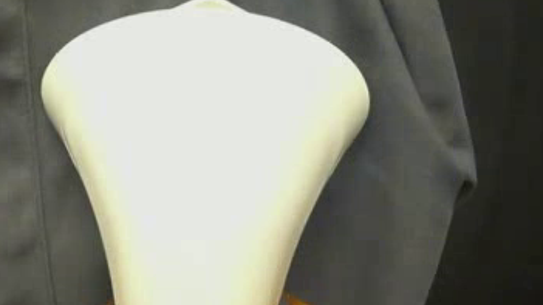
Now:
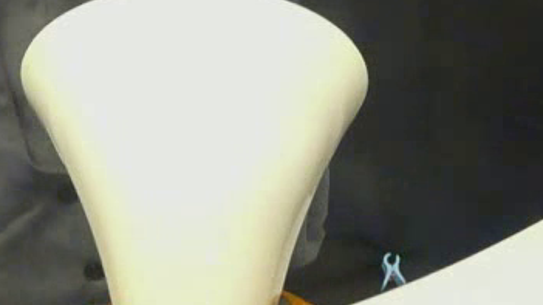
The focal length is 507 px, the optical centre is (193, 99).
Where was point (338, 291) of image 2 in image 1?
out of view
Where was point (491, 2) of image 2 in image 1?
out of view
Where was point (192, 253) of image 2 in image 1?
moved
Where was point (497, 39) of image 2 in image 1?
out of view
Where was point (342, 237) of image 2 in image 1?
out of view
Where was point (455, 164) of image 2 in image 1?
out of view
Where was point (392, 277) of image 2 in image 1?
out of view
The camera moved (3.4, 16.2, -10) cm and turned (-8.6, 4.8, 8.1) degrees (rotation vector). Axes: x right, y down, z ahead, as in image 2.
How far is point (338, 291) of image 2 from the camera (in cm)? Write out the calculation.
Same point in image 1: out of view, so can't triangulate
Estimated depth ~ 127.9 cm
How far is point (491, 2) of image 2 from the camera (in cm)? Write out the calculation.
Same point in image 1: out of view, so can't triangulate
Estimated depth ~ 99.8 cm
